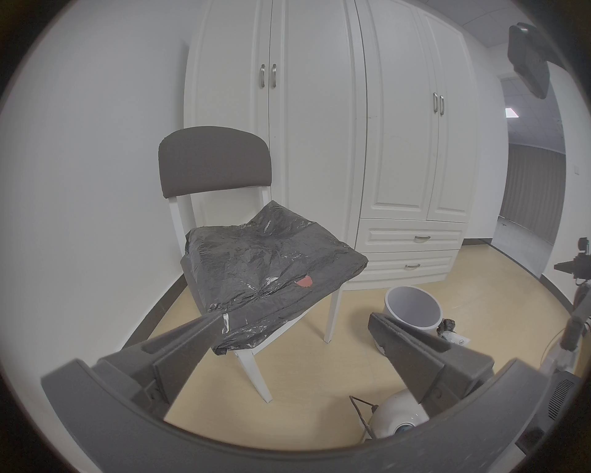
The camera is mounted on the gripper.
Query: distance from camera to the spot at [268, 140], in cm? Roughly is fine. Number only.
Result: 58
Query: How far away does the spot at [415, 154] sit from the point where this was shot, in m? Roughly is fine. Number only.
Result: 0.57
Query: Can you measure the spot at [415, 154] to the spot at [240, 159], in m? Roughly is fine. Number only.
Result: 0.75
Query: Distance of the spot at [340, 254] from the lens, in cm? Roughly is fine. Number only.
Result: 38
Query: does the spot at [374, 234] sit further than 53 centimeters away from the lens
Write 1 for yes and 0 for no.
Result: 1
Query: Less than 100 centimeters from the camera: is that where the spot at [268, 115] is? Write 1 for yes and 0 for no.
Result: 1
